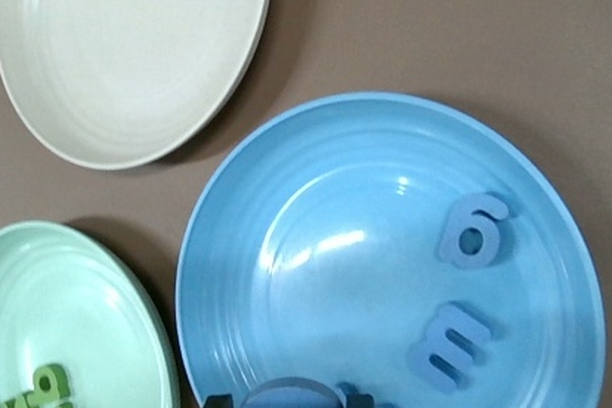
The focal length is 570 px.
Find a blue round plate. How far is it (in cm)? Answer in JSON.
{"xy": [321, 275], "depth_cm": 27.6}
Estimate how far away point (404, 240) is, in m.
0.258
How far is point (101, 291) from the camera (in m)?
0.335
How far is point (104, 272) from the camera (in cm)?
32.7
